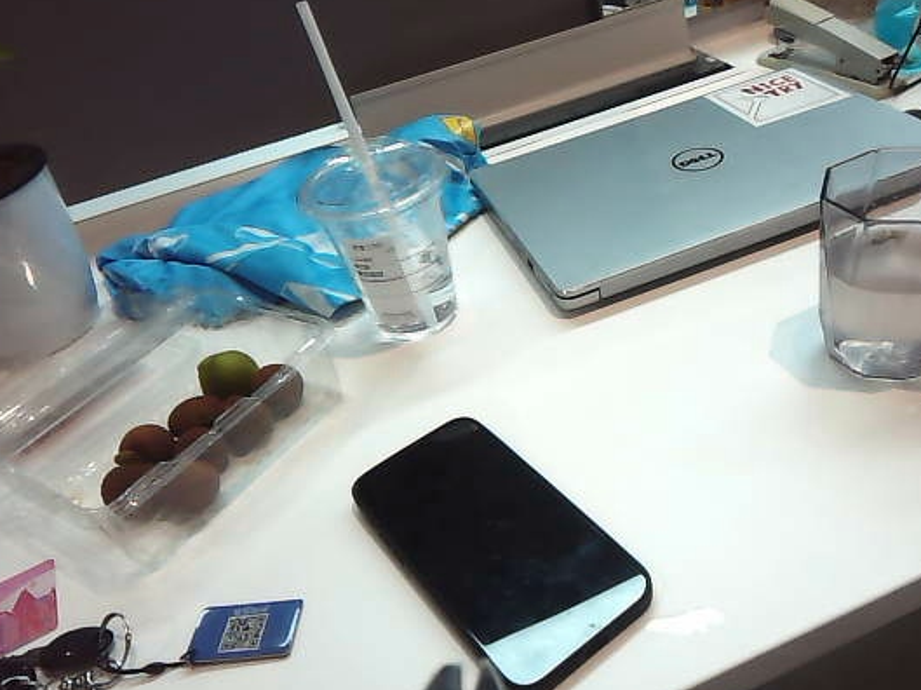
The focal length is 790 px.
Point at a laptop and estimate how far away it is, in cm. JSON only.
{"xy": [617, 208], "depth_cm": 59.0}
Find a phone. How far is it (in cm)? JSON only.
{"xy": [535, 586], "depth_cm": 36.1}
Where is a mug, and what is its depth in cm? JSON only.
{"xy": [874, 298], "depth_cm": 40.0}
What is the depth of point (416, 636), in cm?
36.1
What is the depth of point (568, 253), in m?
0.553
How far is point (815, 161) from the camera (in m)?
0.591
